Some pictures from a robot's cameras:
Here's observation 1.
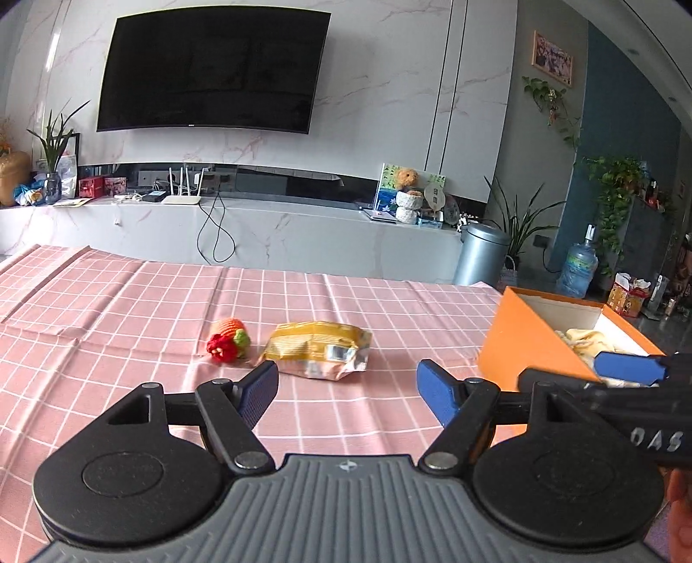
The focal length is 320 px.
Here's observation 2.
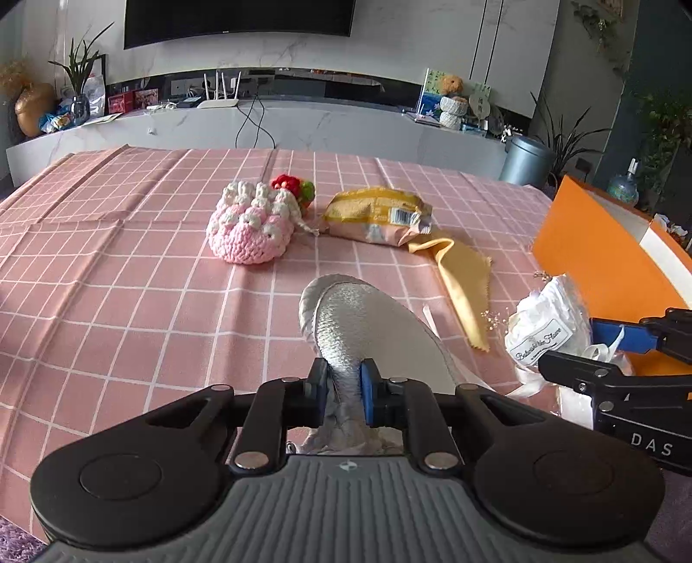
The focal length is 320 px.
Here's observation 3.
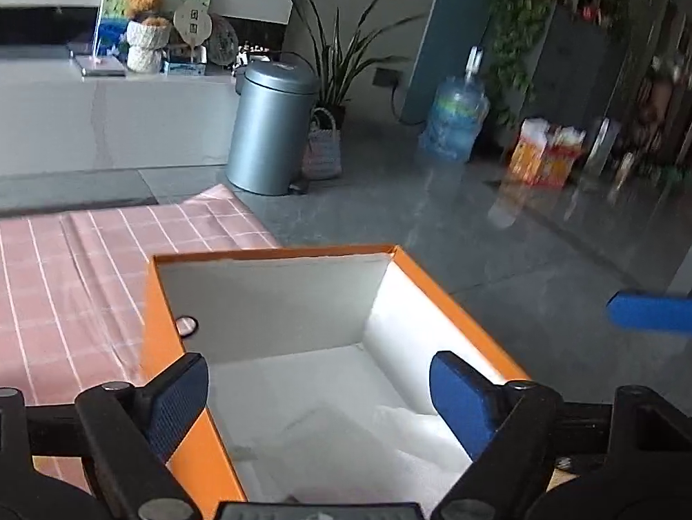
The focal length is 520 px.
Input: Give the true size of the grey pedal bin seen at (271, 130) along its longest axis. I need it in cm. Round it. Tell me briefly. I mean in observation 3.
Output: Around 43 centimetres long.
